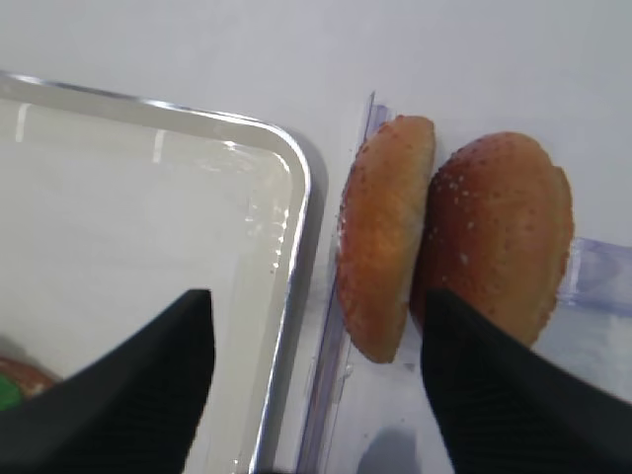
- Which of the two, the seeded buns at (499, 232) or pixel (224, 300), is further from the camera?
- Looks like pixel (224, 300).
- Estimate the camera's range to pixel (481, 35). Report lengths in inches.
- Pixel (481, 35) sits about 9.4 inches away.
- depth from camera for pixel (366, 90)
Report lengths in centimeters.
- Roughly 24.0 centimeters from the viewpoint.
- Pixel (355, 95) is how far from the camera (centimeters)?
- It's about 24.0 centimeters away.
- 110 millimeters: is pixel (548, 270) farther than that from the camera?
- yes
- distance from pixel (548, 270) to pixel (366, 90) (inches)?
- approx 5.2 inches
